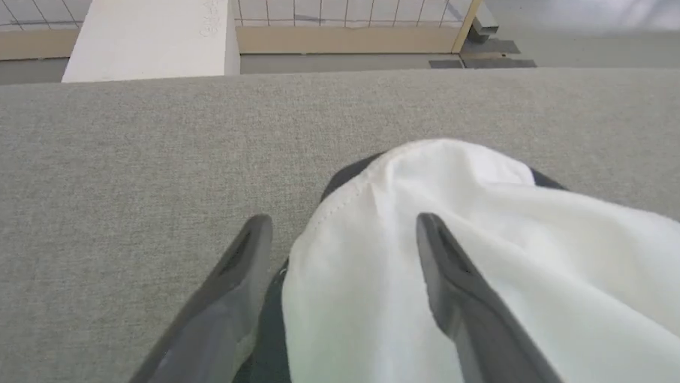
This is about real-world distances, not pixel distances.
> Let me check the distance from point <33, 297> to point <611, 173>.
Straight line: 252 millimeters.
> Measure the straight-line distance from point <384, 24> to point <139, 125>.
Looks like 640 millimeters.
> Report the depth difference of point <139, 125> with respect to point <33, 297>.
Point <139, 125> is farther by 44 millimeters.
> how far away is point <611, 173> from the camera in this shot
I'd say 183 millimeters.
> What depth does the camera see point <124, 167> at?
That's 153 millimeters.
> I want the one farther from the camera, point <85, 330> or point <384, 24>.
I think point <384, 24>.
> Compute the depth of point <386, 10> in camera coordinates.
It's roughly 688 millimeters from the lens.
> What is the Euclidean distance between point <85, 330> and point <386, 10>?
It comes to 705 millimeters.
